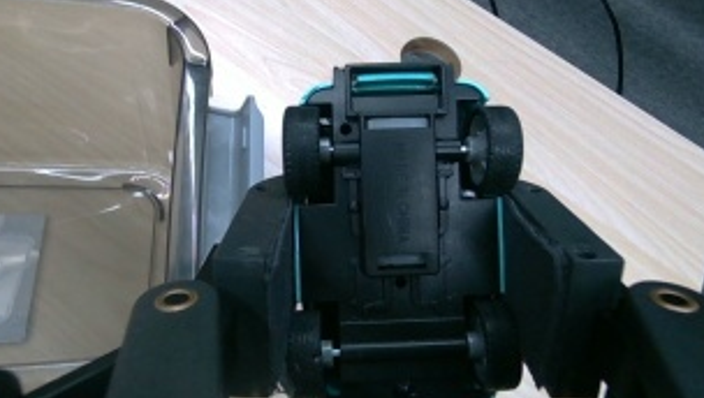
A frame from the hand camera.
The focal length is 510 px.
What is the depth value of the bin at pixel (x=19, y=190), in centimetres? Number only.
29.0
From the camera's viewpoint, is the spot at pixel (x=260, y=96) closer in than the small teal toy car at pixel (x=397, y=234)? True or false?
false
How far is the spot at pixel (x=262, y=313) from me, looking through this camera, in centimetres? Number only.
7.4
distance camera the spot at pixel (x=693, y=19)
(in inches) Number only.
59.5
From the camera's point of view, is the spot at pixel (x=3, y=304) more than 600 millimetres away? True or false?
false
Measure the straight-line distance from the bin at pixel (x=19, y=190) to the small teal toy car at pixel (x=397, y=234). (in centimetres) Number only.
28.3
